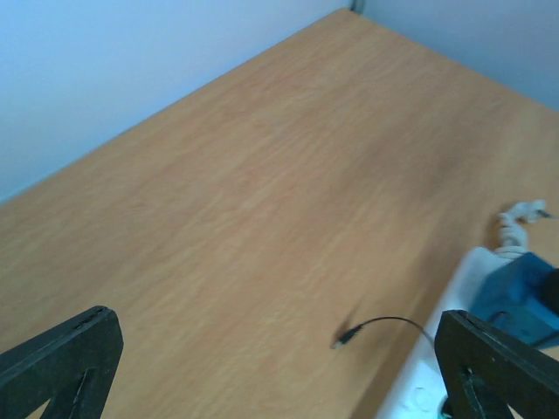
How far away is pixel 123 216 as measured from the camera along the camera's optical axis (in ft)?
1.272

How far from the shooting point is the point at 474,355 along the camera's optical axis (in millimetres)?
76

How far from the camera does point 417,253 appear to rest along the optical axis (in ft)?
1.315

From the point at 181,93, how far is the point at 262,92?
4.89 inches

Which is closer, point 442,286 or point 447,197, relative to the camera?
point 442,286

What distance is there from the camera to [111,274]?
348 mm

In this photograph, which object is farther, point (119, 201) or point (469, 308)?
point (119, 201)

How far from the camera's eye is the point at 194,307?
0.338m

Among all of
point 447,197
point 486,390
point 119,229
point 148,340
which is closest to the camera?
point 486,390

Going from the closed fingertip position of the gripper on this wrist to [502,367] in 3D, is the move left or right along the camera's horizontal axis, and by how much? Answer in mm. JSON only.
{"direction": "right", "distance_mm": 44}

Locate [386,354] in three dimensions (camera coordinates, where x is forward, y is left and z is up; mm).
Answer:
(333, -107, -145)

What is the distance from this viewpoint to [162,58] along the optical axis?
17.72 inches

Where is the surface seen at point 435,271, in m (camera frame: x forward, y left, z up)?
(0.390, -0.182, -0.074)

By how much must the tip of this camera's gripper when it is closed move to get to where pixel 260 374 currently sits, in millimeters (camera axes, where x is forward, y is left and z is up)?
(215, 15, -120)

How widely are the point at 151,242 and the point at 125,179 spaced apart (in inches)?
3.81

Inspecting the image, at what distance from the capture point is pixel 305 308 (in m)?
0.350

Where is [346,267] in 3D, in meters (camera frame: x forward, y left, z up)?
(0.381, -0.078, -0.068)

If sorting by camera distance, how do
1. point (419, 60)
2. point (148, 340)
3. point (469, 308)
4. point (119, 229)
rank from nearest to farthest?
point (148, 340)
point (469, 308)
point (119, 229)
point (419, 60)

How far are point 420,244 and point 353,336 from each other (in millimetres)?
146

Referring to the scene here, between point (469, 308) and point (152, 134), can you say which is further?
point (152, 134)

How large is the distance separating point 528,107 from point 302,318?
56.2 cm

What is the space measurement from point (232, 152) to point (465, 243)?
31.7 cm

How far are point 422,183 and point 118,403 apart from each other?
0.425 meters

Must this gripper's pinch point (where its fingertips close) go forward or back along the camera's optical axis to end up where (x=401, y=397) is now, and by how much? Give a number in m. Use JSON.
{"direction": "forward", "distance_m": 0.189}

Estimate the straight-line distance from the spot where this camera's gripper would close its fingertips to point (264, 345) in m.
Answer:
0.251

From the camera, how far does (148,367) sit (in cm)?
30.4

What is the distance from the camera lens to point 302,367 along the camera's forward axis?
0.318 meters
